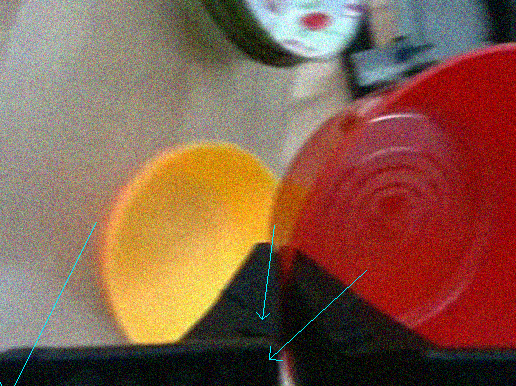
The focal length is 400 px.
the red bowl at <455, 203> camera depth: 15 centimetres
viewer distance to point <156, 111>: 26 centimetres
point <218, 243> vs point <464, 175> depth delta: 12 centimetres
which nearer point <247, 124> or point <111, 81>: point <111, 81>
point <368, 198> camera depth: 14 centimetres
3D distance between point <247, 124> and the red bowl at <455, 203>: 19 centimetres
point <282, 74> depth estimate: 34 centimetres
